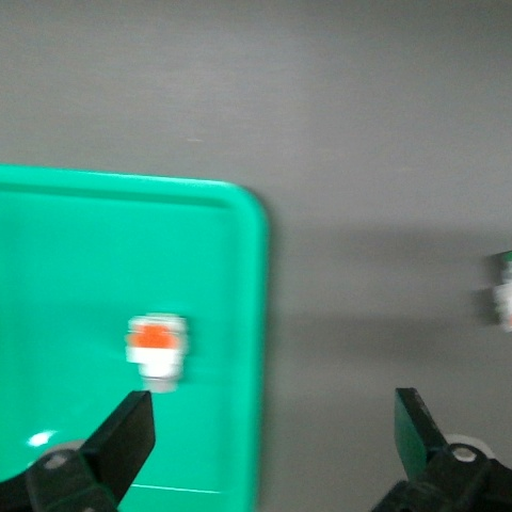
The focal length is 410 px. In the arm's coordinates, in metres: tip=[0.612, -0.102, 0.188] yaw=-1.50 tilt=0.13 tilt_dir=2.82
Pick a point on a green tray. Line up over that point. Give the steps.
Green tray: pixel (63, 268)
Where the gripper would land: (300, 286)
Offset right in the picture ≈ -0.206 m
Offset up in the picture ≈ 0.019 m
Picture right, in the arm's axes = (cos(yaw), sin(yaw)) = (cos(-1.50), sin(-1.50)) = (0.071, -0.997)
Picture up, in the arm's axes = (-sin(yaw), cos(yaw)) = (0.997, 0.071)
Move = offset right × picture right + offset up × picture up = -0.206 × (0.071, -0.997) + 0.019 × (0.997, 0.071) = (0.004, 0.207) m
Target = tip + move = (0.612, -0.102) + (0.004, 0.207) = (0.616, 0.105) m
Length of the move = √(0.004² + 0.207²) = 0.207 m
Lined up to begin with (within 0.02 m)? 0.207 ≥ 0.02, so no
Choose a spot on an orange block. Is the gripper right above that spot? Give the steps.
Orange block: pixel (159, 342)
Where the gripper would land: (300, 286)
Offset right in the picture ≈ -0.115 m
Offset up in the picture ≈ -0.038 m
Picture right, in the arm's axes = (cos(yaw), sin(yaw)) = (cos(-1.50), sin(-1.50)) = (0.071, -0.997)
Picture up, in the arm's axes = (-sin(yaw), cos(yaw)) = (0.997, 0.071)
Move = offset right × picture right + offset up × picture up = -0.115 × (0.071, -0.997) + (-0.038) × (0.997, 0.071) = (-0.046, 0.112) m
Target = tip + move = (0.612, -0.102) + (-0.046, 0.112) = (0.566, 0.010) m
Length of the move = √((-0.046)² + 0.112²) = 0.121 m
Lined up (within 0.02 m)? 0.121 ≥ 0.02, so no
